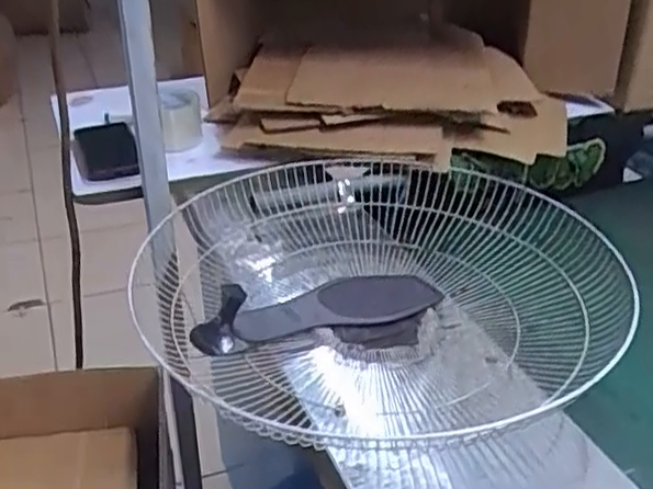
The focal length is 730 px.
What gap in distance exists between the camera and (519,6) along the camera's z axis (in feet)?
4.01

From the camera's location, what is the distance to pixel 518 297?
70.6 centimetres

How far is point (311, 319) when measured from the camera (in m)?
0.68

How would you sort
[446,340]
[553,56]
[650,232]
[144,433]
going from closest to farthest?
[446,340] → [144,433] → [650,232] → [553,56]

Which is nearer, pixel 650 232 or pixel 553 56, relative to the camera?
pixel 650 232

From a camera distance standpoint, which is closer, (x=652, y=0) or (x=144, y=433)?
(x=144, y=433)

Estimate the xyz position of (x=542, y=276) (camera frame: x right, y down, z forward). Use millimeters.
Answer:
(211, 32, 712)

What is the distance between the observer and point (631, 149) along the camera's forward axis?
1.10 meters

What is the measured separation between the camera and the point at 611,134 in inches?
42.38

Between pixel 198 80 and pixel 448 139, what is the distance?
49.3 cm

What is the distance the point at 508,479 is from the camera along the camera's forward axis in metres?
0.54

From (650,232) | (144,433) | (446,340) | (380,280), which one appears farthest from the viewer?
(650,232)

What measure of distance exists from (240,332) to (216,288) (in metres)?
0.13

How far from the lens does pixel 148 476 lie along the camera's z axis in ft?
2.85

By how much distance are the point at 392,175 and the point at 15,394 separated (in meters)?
0.52

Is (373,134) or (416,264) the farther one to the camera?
(373,134)

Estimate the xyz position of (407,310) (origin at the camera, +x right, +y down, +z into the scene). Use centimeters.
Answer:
(7.6, 6.3, 68.5)

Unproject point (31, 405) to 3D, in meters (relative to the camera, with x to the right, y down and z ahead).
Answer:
(-0.344, 0.187, 0.838)

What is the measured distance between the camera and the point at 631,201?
3.507 feet

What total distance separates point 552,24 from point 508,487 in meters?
1.01

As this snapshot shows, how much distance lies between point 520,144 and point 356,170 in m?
0.25

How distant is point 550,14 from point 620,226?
48.9cm

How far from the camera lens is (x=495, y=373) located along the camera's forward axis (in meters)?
0.62
